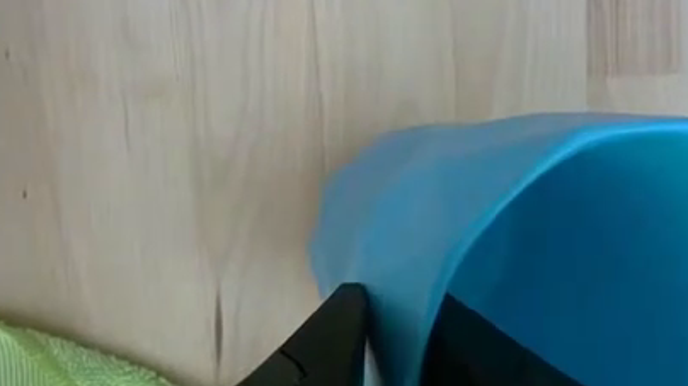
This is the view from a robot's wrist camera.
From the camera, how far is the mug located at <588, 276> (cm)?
13.4 cm

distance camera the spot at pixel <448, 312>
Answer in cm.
9.0 cm

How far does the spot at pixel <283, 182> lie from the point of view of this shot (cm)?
19.0 cm

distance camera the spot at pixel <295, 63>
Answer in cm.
18.6 cm

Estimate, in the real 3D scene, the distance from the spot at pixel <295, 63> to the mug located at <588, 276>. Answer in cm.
11.2 cm

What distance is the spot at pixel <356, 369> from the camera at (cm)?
7.6 cm

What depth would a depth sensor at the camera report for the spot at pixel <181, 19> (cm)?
18.3 cm

